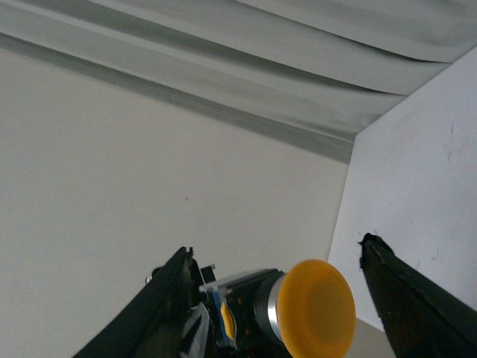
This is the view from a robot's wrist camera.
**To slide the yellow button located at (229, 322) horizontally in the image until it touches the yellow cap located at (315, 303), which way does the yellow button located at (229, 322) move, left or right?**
Right.

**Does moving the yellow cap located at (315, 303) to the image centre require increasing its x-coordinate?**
No.

